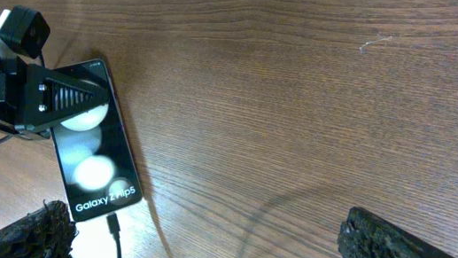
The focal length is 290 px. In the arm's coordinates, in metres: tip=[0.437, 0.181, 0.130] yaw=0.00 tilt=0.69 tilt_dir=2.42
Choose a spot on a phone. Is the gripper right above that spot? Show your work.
Phone: at (101, 181)
Where the gripper would land: (309, 162)
Offset right in the picture: about -0.210 m
Offset up in the picture: about -0.035 m
Picture right, in the arm's axes = (cos(yaw), sin(yaw)) = (cos(0.00), sin(0.00)) = (1.000, 0.000)
Picture up, in the arm's axes = (-sin(yaw), cos(yaw)) = (0.000, 1.000)
Move = offset right * picture right + offset up * picture up = -0.210 * (1.000, 0.000) + (-0.035) * (0.000, 1.000) = (-0.210, -0.035) m
Target = tip + move = (0.437, 0.181) + (-0.210, -0.035) = (0.227, 0.146) m
Distance to move = sqrt((-0.210)^2 + (-0.035)^2) = 0.213 m
Lined up (within 0.02 m)? 0.213 >= 0.02, so no
